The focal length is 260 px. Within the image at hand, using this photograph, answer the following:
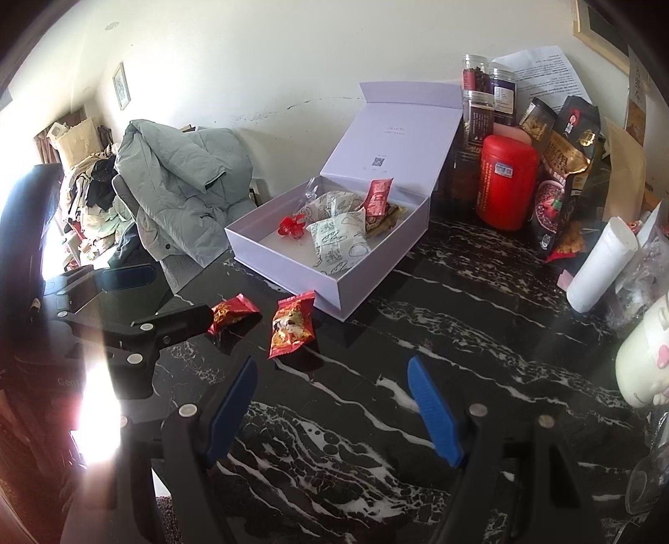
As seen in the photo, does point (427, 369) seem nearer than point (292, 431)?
Yes

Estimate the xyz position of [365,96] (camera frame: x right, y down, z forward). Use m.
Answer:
(0.074, -0.430, 0.449)

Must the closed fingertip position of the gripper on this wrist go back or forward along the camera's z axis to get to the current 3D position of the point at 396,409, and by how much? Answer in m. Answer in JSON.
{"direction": "forward", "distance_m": 0.075}

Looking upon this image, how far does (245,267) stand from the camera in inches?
14.91

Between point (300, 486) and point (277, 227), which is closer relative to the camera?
point (300, 486)

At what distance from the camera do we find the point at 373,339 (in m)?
0.26

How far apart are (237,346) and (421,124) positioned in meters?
0.47

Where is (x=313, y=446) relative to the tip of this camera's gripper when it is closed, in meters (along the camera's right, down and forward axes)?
(-0.017, 0.096, 0.060)

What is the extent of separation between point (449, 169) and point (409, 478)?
18.72 inches

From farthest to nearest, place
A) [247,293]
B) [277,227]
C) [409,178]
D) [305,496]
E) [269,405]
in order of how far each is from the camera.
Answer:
[277,227], [409,178], [247,293], [269,405], [305,496]

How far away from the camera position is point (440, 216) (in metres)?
0.42

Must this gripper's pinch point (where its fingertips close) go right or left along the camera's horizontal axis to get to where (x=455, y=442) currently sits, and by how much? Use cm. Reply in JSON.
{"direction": "right", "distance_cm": 3.7}

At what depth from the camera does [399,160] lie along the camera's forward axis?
387 millimetres

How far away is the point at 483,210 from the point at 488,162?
8.7 cm

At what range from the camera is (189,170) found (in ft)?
2.24

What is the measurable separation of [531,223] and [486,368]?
29.2 cm

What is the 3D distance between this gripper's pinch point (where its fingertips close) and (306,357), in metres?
0.13

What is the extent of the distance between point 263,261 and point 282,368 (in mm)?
146

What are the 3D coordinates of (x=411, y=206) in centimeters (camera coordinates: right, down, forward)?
(12.5, -13.2, 38.0)

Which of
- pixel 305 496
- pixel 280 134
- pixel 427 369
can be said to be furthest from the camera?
pixel 280 134

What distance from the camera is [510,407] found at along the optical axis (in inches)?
7.05

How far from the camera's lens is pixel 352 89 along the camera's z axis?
532 mm

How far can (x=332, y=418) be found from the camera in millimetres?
206

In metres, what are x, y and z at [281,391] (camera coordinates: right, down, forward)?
(-0.049, 0.097, 0.231)

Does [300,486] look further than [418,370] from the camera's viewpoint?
Yes

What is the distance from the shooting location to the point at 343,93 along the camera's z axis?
1.814 feet

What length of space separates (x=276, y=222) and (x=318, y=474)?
381 millimetres
